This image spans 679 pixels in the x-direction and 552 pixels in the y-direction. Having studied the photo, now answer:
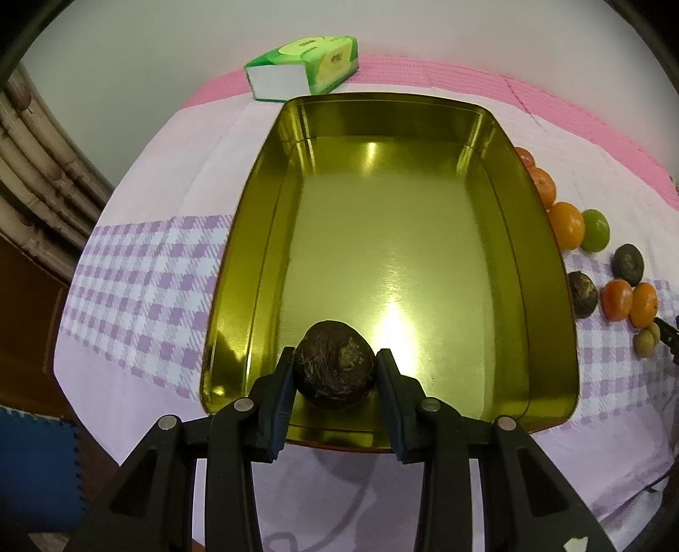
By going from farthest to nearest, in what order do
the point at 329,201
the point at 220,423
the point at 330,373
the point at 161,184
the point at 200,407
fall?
the point at 161,184, the point at 329,201, the point at 200,407, the point at 330,373, the point at 220,423

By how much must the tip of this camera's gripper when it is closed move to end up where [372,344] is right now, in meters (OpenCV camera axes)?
(0.020, -0.004, 0.012)

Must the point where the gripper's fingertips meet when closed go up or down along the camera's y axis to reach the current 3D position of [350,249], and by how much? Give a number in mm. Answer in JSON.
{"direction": "up", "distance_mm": 60}

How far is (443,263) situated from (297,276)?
0.092 metres

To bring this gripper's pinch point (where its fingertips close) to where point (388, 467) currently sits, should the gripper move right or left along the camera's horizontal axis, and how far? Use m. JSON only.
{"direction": "right", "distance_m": 0.027}

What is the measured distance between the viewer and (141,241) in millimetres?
195

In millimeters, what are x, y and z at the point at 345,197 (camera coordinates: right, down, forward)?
(6, -66, 182)

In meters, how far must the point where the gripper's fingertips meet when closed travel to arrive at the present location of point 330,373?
0.025

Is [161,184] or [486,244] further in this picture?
[161,184]

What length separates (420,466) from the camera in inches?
4.45

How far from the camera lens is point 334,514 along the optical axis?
106 millimetres

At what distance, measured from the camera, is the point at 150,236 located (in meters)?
0.196

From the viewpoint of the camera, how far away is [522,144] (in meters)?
0.203

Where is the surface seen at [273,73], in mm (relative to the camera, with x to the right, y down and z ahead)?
(-76, -253, 222)

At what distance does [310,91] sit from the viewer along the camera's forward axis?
0.235m

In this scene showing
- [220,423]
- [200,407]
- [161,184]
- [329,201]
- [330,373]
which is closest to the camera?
[220,423]

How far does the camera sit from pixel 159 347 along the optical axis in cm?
15.4

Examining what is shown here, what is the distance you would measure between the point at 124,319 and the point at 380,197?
9.08 inches

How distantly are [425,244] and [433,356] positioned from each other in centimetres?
7.2

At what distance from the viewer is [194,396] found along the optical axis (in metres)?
0.139

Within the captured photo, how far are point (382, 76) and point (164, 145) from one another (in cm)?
32.1

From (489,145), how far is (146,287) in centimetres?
30.9

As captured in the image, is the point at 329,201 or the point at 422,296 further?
the point at 329,201

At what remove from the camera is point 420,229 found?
167 mm

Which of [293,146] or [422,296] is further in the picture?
[293,146]

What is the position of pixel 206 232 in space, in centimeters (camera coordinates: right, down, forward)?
(-10.4, -4.5, 18.5)

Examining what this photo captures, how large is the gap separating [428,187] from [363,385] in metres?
0.151
